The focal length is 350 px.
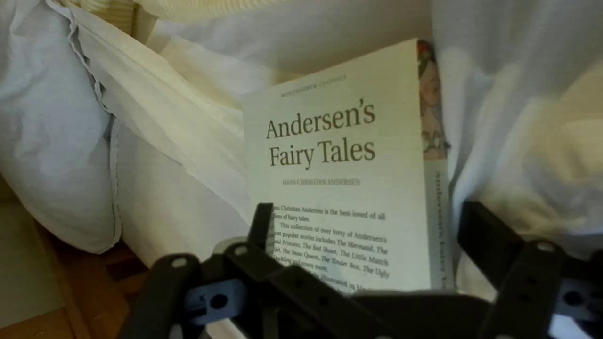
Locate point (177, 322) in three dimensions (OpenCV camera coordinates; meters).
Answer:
(-0.031, 0.038, 0.086)

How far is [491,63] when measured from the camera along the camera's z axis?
13.4 centimetres

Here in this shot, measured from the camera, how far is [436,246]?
0.149m

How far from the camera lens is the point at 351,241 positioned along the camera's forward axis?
177 millimetres

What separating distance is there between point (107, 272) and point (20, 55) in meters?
0.345

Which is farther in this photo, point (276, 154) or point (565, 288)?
point (276, 154)

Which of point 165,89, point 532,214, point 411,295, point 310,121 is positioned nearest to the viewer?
point 411,295

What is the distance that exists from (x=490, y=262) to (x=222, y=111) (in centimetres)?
22.2

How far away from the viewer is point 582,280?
0.110 metres

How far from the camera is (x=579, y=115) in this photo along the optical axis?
0.118 metres

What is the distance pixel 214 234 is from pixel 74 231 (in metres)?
0.403

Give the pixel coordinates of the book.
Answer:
[334, 165]

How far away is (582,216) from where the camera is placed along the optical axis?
0.120m

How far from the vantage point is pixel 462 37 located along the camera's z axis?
0.442ft

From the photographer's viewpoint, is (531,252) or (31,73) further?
(31,73)

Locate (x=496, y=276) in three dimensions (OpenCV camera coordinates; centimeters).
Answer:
(7.2, 3.9, 13.0)

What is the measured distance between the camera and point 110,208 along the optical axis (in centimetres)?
63.0

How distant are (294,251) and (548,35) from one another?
0.159m
